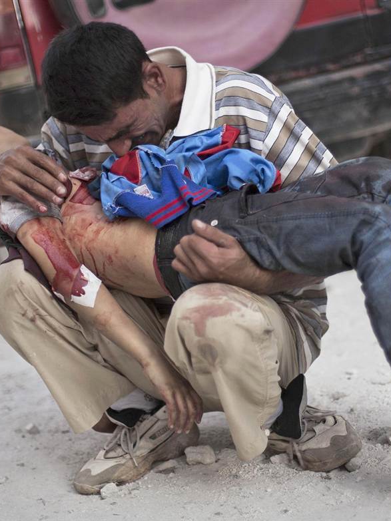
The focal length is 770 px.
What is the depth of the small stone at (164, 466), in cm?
231.1
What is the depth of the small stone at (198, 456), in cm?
229.1
